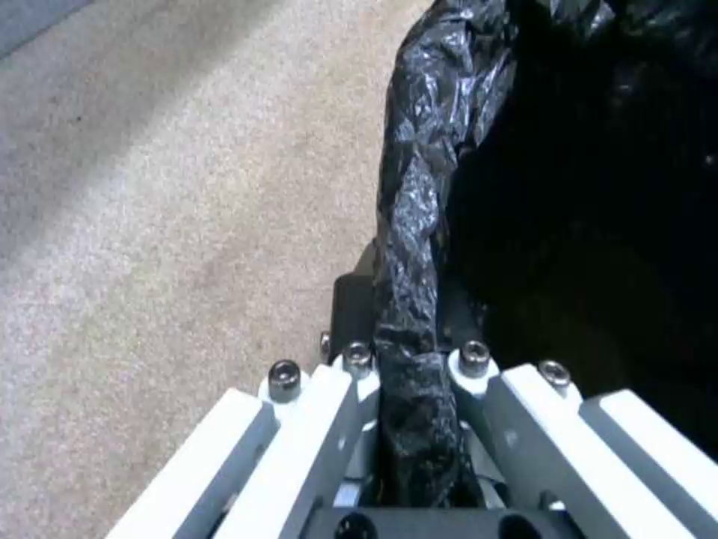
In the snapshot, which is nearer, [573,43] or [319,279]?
[573,43]

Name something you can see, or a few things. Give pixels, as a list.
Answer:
- black bin liner [407,225]

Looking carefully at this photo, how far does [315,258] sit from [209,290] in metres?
0.095

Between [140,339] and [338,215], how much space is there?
190 mm

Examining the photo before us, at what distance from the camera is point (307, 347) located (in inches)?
12.54

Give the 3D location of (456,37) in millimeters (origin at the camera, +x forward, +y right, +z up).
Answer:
(119, 32, 57)

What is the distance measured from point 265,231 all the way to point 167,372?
123 mm

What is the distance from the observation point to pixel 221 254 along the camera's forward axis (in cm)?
33.1

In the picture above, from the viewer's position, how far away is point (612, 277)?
0.219 m

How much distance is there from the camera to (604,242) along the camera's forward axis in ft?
0.709

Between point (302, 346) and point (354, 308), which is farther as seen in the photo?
point (302, 346)

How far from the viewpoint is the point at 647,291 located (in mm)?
210

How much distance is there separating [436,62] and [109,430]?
0.305 meters

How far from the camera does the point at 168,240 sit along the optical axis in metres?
0.329

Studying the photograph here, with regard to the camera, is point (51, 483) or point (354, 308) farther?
point (51, 483)

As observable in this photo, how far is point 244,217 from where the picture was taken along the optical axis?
34.6 centimetres

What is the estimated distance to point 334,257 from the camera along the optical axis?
344mm

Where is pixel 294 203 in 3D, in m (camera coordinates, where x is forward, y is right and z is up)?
(0.359, -0.064, 0.048)
